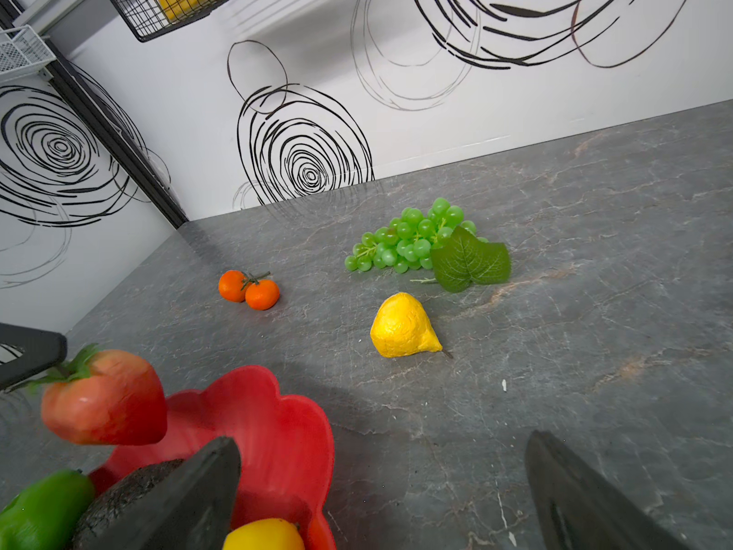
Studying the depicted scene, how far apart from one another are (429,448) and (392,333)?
0.083m

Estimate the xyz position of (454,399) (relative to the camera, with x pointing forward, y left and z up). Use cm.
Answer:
(24.1, -7.0, -9.2)

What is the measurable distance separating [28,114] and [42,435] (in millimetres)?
596

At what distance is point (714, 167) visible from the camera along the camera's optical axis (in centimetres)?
30.3

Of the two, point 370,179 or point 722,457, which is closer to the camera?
point 722,457

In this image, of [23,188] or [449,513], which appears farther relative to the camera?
[23,188]

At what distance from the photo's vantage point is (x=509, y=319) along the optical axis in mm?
272

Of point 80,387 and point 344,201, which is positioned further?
point 344,201

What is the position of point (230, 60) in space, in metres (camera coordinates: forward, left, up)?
(0.585, 0.253, 0.375)

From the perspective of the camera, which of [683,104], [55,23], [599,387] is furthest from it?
[55,23]

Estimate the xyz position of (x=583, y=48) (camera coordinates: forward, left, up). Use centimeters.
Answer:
(41.0, -30.2, 29.4)

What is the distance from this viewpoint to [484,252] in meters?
0.267

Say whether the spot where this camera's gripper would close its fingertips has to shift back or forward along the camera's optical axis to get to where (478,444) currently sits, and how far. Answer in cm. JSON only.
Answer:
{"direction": "forward", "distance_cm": 11.9}

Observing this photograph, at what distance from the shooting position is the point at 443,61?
474 millimetres

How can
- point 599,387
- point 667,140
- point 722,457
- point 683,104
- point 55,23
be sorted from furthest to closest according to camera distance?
point 55,23 → point 683,104 → point 667,140 → point 599,387 → point 722,457

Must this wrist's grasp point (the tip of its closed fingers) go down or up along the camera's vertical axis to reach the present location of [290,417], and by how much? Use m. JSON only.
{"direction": "down", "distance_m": 0.052}

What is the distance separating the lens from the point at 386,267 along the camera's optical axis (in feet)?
1.280

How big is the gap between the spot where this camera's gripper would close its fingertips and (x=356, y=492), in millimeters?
161

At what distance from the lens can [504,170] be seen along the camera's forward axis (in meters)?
0.444

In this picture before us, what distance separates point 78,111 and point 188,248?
0.370 m

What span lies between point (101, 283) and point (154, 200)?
0.230 meters

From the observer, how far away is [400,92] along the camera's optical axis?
0.524m

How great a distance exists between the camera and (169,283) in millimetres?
598

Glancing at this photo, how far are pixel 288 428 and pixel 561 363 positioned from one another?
21.5 cm

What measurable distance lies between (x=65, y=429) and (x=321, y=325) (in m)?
0.214

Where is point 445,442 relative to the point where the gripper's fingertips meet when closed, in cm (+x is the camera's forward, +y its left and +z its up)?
(12.8, -5.5, -6.5)

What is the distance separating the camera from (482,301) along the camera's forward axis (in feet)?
0.975
